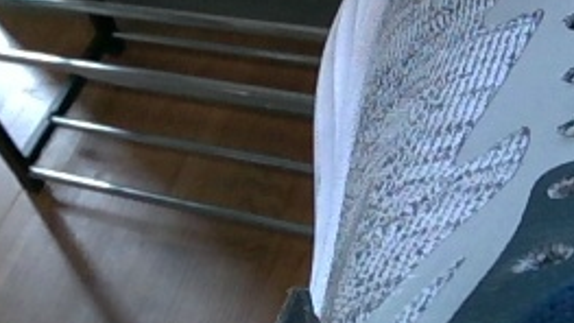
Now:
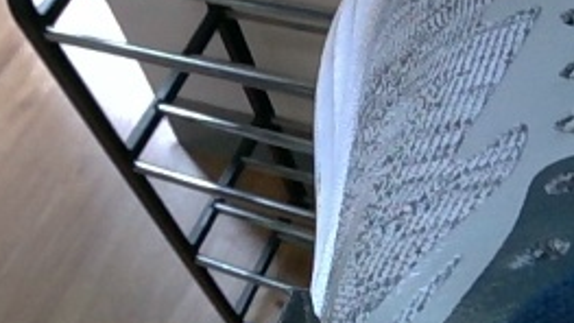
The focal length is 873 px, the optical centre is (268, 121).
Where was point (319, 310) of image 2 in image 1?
on the gripper
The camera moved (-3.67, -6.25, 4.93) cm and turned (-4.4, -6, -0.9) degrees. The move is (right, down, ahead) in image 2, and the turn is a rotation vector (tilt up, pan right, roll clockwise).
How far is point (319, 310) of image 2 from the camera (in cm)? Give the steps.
Same point in image 1: it moves with the camera, so can't triangulate
Depth by eye ≈ 9.4 cm
